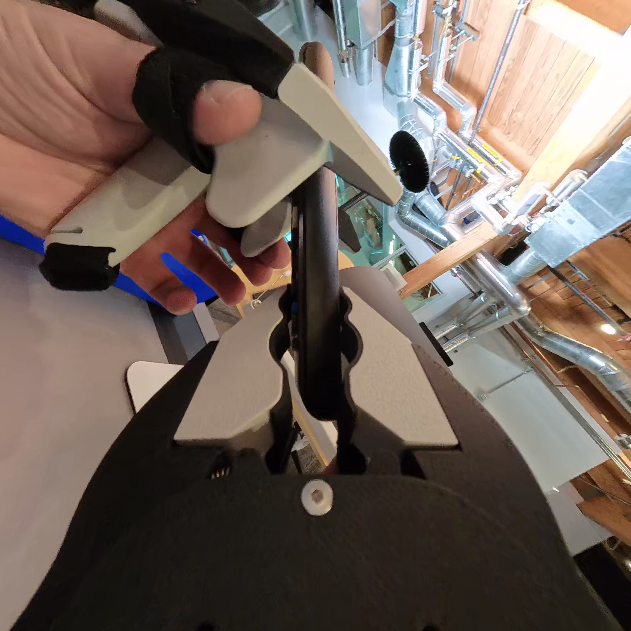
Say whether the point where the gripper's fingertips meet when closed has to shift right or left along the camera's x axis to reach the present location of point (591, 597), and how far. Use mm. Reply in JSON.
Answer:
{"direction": "right", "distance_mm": 45}

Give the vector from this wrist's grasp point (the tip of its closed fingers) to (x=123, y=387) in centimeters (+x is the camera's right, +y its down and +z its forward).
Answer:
(-22.2, 9.8, 15.2)

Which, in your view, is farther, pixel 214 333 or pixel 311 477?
pixel 214 333

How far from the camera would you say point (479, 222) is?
3037mm

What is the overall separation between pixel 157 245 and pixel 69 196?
1.75 inches

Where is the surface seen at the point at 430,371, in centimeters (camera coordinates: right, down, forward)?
(3.6, 1.7, 8.3)

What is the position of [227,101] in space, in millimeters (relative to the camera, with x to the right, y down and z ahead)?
(-29, -70, 87)

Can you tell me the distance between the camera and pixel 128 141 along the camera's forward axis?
11.3 cm

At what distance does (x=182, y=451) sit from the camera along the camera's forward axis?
0.061m

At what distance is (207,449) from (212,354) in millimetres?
33

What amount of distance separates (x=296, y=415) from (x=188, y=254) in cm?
20.6

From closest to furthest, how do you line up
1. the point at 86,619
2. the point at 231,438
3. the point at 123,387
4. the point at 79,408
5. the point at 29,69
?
the point at 86,619 < the point at 231,438 < the point at 29,69 < the point at 79,408 < the point at 123,387

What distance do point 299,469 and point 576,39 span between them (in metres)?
3.387

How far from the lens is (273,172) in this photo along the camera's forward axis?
0.314ft

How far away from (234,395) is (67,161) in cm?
12.9

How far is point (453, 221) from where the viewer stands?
2.944 m

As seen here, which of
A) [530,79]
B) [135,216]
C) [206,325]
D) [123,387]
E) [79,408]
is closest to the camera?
[135,216]

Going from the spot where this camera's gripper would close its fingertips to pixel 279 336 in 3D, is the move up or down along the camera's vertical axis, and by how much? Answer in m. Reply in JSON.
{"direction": "down", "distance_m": 0.023}

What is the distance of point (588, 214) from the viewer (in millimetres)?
1650

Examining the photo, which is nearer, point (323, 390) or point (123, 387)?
point (323, 390)

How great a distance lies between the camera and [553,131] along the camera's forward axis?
2383mm

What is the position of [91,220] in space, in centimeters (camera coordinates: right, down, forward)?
(-10.2, -4.3, 12.0)

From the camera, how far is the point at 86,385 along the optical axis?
269 millimetres

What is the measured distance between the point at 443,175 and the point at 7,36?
4733 millimetres

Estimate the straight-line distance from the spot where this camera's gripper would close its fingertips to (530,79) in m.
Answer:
3.505

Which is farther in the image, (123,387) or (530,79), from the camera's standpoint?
(530,79)

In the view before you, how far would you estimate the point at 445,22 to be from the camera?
2206mm
